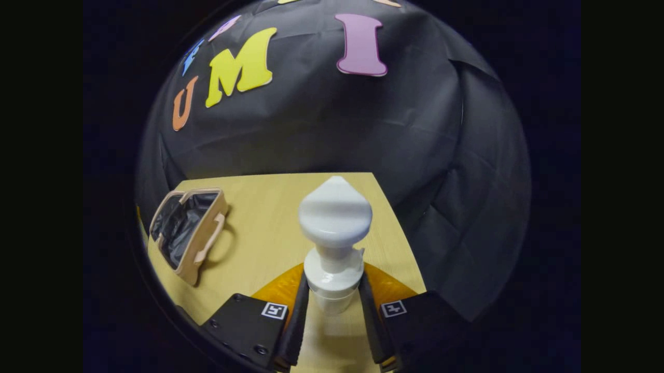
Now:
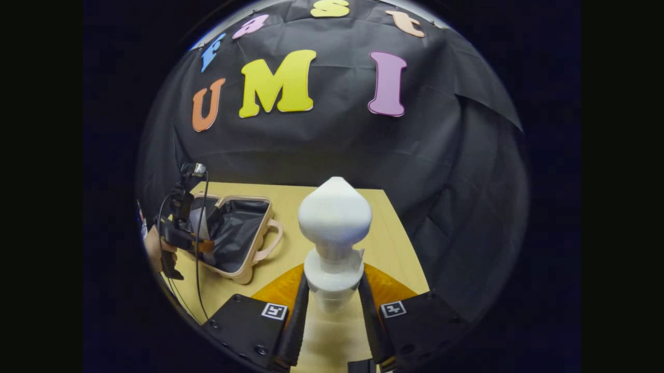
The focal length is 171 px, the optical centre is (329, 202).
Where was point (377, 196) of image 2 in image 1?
[365, 181]
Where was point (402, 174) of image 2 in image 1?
[395, 150]
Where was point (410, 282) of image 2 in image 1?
hidden
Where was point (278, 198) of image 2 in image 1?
[243, 190]
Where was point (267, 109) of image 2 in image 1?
[229, 92]
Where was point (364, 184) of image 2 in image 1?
[346, 165]
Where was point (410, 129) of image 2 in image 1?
[398, 94]
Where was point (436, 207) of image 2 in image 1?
[442, 192]
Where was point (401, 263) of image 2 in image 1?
[390, 272]
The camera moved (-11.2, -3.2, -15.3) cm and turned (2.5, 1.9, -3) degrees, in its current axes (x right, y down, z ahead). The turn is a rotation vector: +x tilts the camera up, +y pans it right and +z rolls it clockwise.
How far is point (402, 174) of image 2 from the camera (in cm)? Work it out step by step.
Match in image 1: (395, 150)
Lens distortion: too large to triangulate
Depth by eye ≈ 78.4 cm
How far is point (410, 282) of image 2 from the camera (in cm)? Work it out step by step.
Match in image 1: hidden, so can't triangulate
Depth by eye ≈ 37.8 cm
